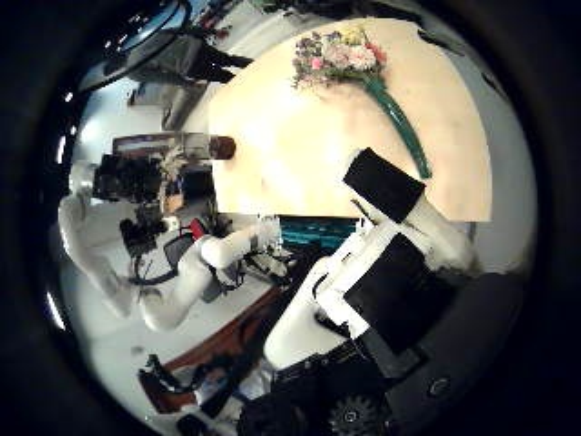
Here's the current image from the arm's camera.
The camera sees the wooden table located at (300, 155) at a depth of 424 millimetres.
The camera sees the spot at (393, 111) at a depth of 207 millimetres.
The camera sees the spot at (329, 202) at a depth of 409 millimetres.
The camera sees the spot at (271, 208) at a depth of 554 millimetres.
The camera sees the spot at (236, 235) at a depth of 488 millimetres.
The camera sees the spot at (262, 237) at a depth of 560 millimetres.
